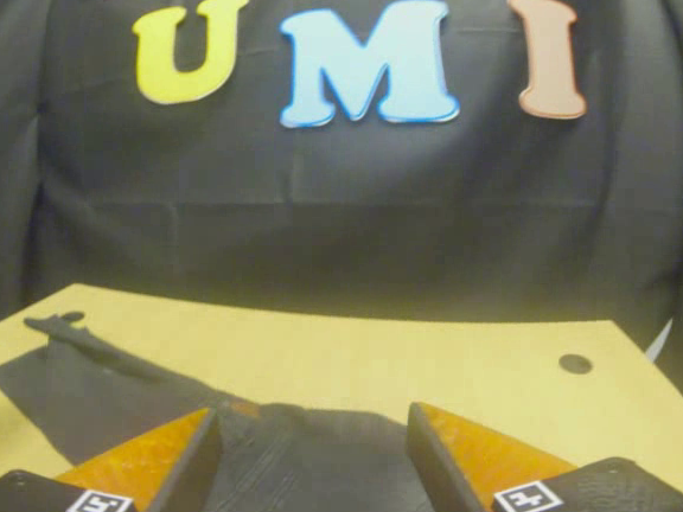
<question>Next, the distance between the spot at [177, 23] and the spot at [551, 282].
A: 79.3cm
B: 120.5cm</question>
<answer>B: 120.5cm</answer>
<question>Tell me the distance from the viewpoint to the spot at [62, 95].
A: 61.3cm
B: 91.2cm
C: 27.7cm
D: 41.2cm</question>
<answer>B: 91.2cm</answer>
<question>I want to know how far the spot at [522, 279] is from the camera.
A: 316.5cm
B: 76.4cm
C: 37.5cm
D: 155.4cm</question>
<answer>B: 76.4cm</answer>
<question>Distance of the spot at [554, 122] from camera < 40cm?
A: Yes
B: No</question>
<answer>B: No</answer>
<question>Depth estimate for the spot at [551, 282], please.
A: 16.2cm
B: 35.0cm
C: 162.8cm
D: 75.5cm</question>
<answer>D: 75.5cm</answer>
